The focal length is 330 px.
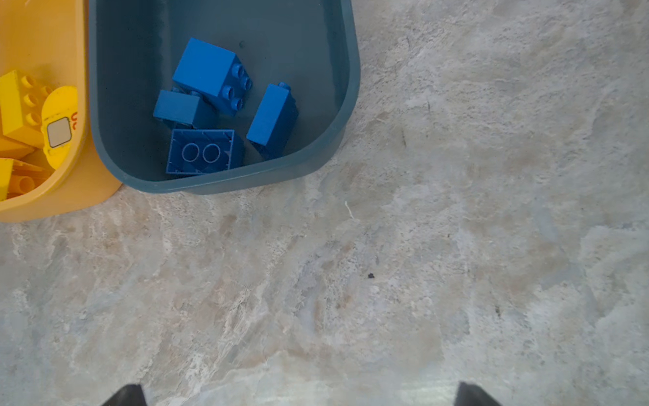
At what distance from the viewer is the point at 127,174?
184 millimetres

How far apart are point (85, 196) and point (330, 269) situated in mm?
184

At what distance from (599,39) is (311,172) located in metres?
0.206

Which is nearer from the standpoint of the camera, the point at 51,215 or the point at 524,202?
the point at 524,202

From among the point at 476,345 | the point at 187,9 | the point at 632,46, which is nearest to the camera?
the point at 476,345

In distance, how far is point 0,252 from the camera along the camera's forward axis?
0.848ft

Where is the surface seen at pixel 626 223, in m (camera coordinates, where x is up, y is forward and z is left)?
(-0.012, 0.212, -0.180)

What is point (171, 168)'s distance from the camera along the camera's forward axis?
22.8cm

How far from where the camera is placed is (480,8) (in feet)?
0.813

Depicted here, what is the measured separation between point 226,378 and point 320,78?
21.1cm

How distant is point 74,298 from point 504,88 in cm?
34.9

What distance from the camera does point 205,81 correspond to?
0.224 metres

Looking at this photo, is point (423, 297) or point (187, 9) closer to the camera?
point (423, 297)

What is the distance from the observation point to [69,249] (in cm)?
25.2

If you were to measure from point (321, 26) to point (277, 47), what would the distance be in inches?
1.42

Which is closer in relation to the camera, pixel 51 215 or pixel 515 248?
pixel 515 248

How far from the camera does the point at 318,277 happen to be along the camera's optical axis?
22.6cm

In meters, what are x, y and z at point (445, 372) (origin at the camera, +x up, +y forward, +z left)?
(-0.099, 0.207, -0.074)

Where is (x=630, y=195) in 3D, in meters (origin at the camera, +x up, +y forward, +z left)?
(0.004, 0.215, -0.185)

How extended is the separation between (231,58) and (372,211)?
13.8cm

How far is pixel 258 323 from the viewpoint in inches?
8.86

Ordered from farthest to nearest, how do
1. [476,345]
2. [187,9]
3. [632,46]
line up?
[187,9] > [632,46] > [476,345]

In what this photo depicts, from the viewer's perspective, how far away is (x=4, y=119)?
239mm
